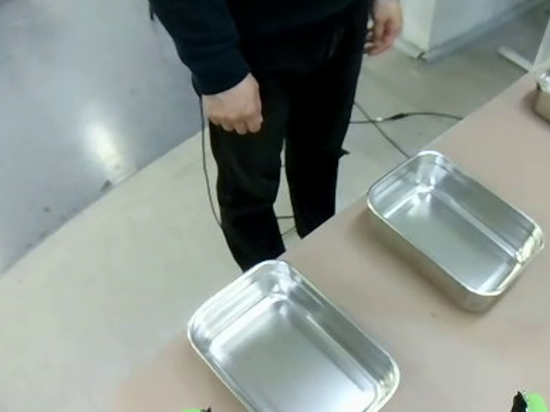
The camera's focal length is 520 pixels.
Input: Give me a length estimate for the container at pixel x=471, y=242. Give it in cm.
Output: ~19 cm
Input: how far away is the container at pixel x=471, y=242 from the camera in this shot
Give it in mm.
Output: ~593 mm
